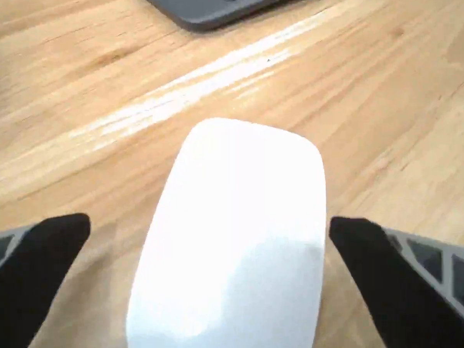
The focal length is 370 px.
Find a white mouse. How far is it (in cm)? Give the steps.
Location: (226, 286)
Edges: (142, 248), (321, 283)
Span in pixels = √((321 - 142)² + (283 - 248)²) = 182 px
Actual span ≈ 6.2 cm
Distance from the camera = focal length · actual span / span in pixels = 370 · 6.2 / 182 = 12.6 cm
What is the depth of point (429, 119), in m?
0.197
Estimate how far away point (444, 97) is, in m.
0.211
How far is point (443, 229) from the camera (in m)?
0.147
